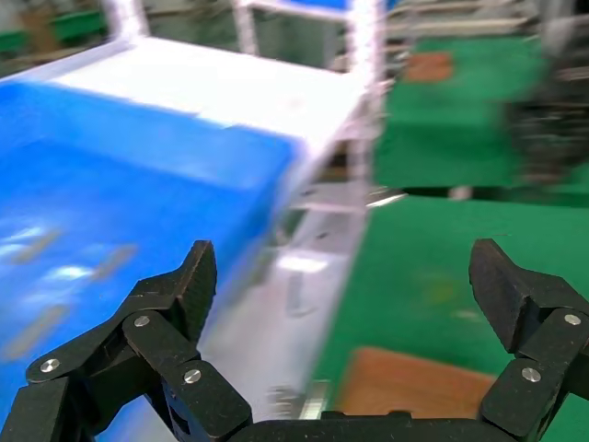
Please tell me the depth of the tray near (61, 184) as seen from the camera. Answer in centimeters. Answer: 43.4
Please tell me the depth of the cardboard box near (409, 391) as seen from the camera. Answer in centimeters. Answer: 50.8
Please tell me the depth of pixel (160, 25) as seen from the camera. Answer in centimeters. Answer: 534.5
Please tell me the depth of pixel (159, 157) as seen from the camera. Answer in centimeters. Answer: 46.0
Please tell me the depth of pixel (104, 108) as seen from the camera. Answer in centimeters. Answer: 44.8
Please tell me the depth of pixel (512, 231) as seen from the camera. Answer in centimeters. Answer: 74.5
